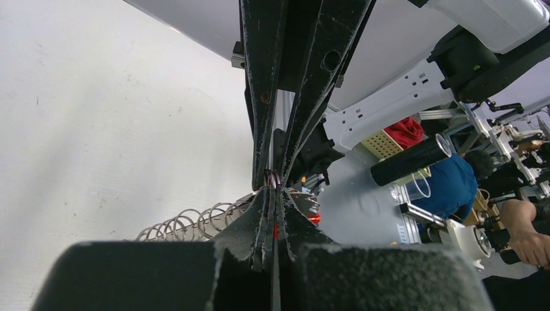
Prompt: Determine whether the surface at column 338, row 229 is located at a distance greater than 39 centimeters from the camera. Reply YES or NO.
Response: YES

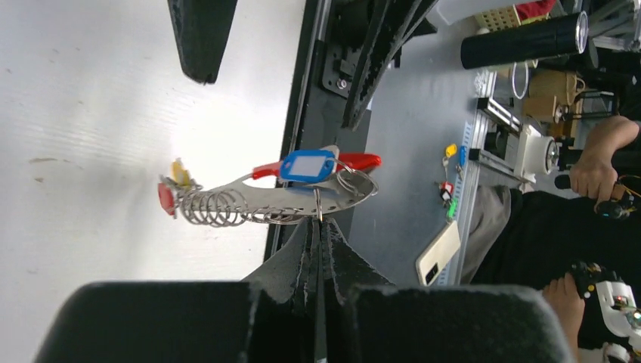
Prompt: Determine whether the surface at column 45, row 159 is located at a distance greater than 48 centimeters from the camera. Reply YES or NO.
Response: NO

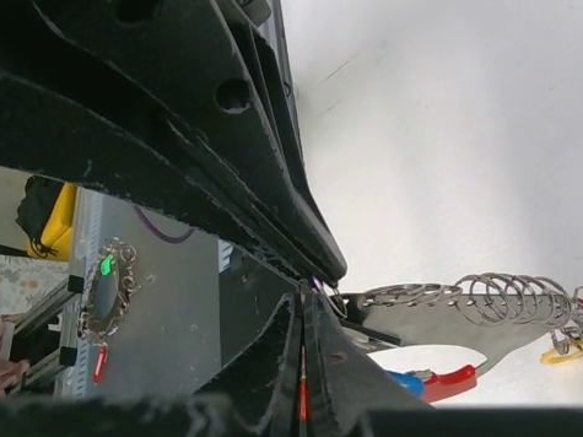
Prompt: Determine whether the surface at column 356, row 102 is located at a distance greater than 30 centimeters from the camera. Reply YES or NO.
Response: YES

